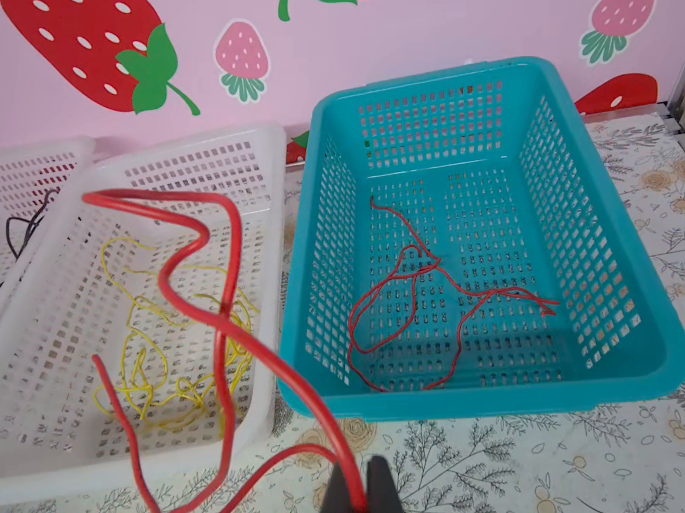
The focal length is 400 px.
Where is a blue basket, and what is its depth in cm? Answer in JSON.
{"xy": [463, 145], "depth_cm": 49.3}
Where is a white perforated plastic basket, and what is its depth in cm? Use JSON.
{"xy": [31, 443], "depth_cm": 35.2}
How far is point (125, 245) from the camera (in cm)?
50.7
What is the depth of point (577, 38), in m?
0.472
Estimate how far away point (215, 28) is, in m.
0.472
